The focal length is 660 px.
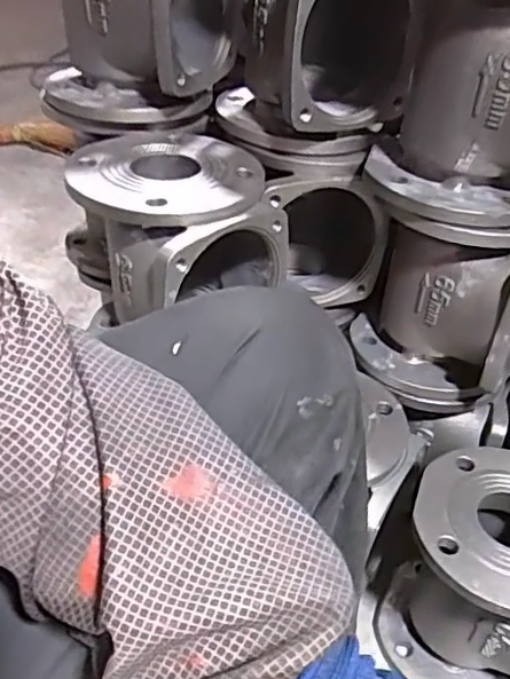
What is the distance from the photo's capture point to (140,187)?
60.0 cm

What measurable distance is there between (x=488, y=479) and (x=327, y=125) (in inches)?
14.35

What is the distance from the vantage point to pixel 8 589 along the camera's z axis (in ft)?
0.98

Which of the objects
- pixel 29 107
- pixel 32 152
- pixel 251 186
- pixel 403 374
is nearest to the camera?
pixel 251 186

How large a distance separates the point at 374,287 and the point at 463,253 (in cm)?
15.8

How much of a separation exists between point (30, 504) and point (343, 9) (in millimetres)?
577

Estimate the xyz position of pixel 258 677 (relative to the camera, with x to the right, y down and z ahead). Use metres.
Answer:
(0.001, 0.116, 0.219)

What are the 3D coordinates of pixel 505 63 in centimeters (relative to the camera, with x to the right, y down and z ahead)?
(19.1, -20.8, 50.8)

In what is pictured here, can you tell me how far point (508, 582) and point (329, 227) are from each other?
41.9 centimetres

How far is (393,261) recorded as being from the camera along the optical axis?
708 millimetres

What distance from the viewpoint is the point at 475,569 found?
0.52m

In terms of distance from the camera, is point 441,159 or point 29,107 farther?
point 29,107

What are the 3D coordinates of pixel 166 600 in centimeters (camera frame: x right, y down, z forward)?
(-3.1, 9.3, 23.1)

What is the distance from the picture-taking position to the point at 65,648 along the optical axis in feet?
0.96

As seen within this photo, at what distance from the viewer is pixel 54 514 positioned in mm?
245

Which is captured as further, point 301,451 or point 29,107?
point 29,107

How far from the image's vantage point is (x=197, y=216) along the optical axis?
1.876 ft

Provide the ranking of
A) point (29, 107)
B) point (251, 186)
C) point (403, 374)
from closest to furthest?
point (251, 186), point (403, 374), point (29, 107)

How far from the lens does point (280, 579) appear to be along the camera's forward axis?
24.2 centimetres

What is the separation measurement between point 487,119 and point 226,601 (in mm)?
456

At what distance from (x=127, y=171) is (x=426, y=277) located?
295 millimetres

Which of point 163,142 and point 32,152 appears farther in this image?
point 32,152

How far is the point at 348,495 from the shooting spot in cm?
41.0
